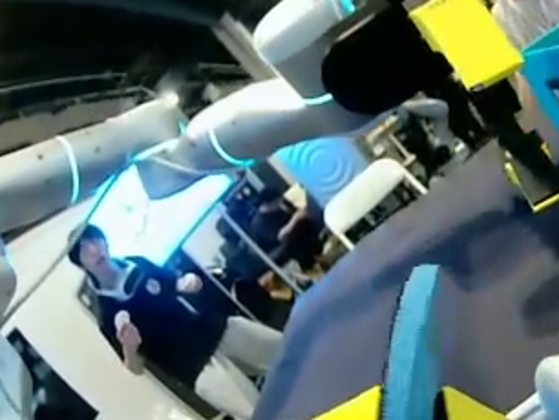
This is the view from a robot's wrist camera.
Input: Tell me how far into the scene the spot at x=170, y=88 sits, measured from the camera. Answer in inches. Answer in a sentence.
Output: The z-distance from the camera to the spot at x=170, y=88 is 254.7 inches.
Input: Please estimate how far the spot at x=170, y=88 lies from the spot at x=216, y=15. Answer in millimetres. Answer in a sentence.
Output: The vector from the spot at x=170, y=88 to the spot at x=216, y=15 has a length of 1454 millimetres.
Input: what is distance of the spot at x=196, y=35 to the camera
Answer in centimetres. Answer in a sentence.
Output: The spot at x=196, y=35 sits 597.4 centimetres from the camera.
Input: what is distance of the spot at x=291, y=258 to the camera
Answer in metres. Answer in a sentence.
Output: The spot at x=291, y=258 appears at a camera distance of 3.820 metres.
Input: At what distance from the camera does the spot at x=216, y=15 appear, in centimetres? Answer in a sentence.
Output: The z-distance from the camera to the spot at x=216, y=15 is 585.7 centimetres.
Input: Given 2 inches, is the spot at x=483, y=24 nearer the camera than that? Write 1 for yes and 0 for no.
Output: 0
